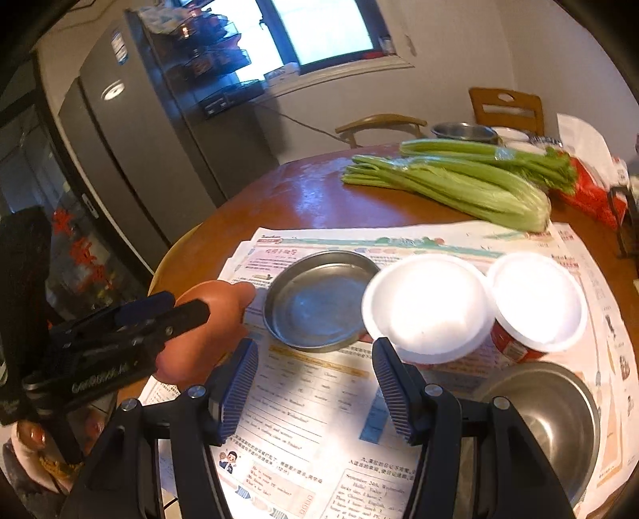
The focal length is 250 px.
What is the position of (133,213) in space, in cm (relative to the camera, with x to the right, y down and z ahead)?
(-101.9, -36.6, 104.4)

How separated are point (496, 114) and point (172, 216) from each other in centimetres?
161.8

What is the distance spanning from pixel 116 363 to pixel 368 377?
0.620ft

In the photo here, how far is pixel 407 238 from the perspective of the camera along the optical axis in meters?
0.308

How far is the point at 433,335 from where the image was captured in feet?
0.672

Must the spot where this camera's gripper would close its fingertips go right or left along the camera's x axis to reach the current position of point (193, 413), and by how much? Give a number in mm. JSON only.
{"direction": "left", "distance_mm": 42}

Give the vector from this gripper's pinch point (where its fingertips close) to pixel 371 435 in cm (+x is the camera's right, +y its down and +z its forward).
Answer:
(4.2, 8.8, 3.4)

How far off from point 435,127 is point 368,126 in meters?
0.783

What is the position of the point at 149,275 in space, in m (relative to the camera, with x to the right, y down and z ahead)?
(-1.221, -0.030, 1.490)

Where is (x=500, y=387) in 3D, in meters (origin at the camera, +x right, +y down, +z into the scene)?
(0.127, 0.075, 0.122)

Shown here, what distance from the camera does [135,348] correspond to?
88mm

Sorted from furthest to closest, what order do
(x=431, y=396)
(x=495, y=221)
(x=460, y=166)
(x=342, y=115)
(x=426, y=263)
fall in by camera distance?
(x=342, y=115)
(x=460, y=166)
(x=495, y=221)
(x=426, y=263)
(x=431, y=396)

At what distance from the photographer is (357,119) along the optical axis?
111.2cm

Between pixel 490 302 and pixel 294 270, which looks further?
pixel 294 270

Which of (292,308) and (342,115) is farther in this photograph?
(342,115)

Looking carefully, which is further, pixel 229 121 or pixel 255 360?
pixel 229 121

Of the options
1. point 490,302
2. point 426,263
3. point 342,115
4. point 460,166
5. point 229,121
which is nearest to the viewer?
point 490,302

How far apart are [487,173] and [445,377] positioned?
28.3cm

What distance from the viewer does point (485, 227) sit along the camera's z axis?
27.4 centimetres

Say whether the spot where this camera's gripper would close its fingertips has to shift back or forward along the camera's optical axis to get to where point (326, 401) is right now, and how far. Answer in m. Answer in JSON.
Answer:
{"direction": "forward", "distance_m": 0.067}

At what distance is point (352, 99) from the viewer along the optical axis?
103.0cm

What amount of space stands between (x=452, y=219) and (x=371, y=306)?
0.225 metres

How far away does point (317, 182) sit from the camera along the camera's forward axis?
537mm

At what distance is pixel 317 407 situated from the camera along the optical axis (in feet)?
0.639

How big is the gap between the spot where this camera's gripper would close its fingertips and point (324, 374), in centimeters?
10.1

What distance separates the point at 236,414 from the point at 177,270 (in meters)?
0.464

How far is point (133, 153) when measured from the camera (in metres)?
0.748
